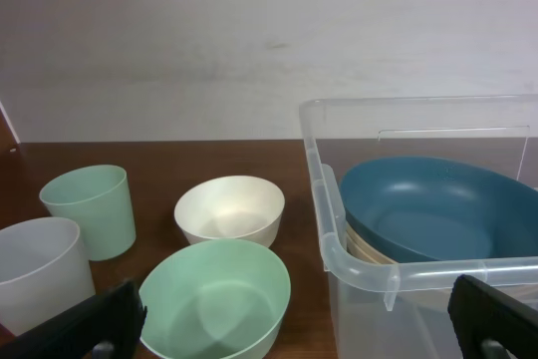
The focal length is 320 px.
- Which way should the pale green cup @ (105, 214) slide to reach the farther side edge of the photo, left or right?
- right
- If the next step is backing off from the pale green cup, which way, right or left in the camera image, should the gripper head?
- right
